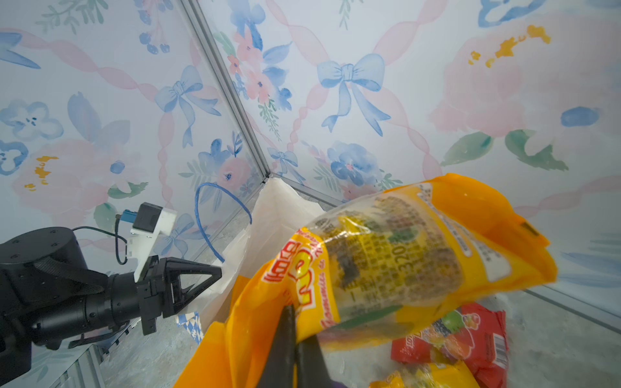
the point at (51, 215) z-depth: 45.8 centimeters
farther one between the point at (430, 336) and the point at (372, 136): The point at (372, 136)
more distant: the point at (530, 316) or the point at (184, 250): The point at (184, 250)
the point at (350, 179)–the point at (296, 112) distance: 23.3 centimeters
camera-to-point at (296, 112) distance: 59.2 centimeters
depth of the point at (350, 179): 63.5 centimeters
distance the point at (184, 250) to the point at (51, 215): 34.2 centimeters
